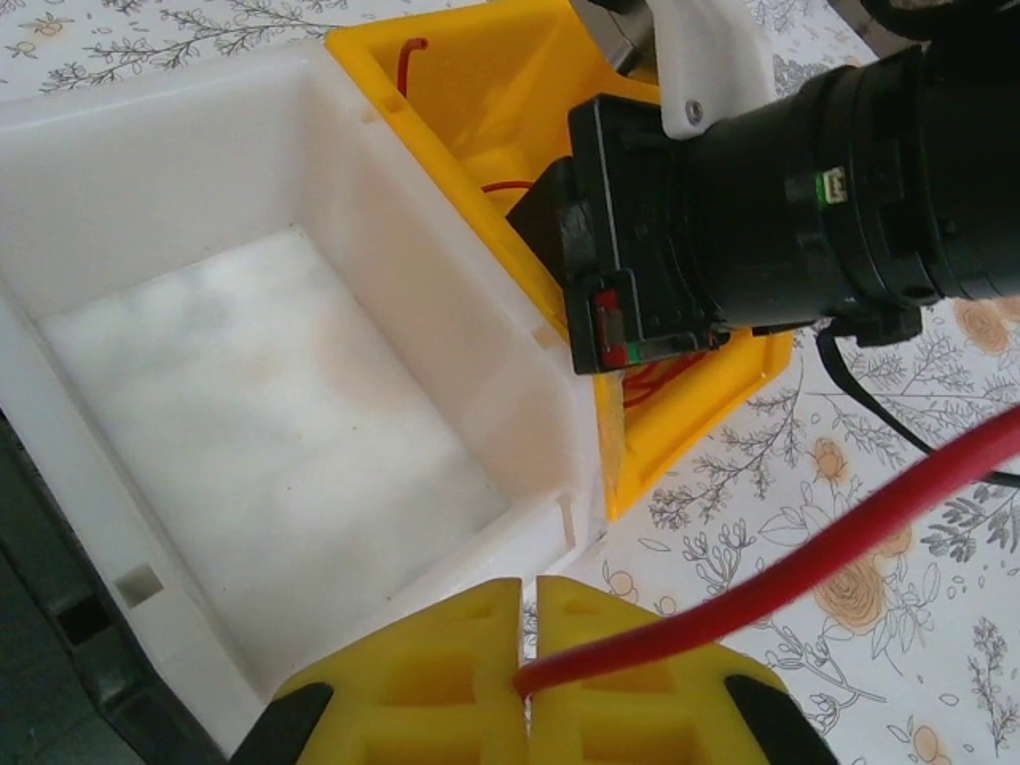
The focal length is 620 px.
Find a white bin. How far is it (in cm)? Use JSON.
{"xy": [298, 418], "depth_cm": 21.9}
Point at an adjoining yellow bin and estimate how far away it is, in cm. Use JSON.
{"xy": [504, 67], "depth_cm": 24.4}
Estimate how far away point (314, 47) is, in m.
0.194
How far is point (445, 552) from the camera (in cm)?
21.6
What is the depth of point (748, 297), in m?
0.152
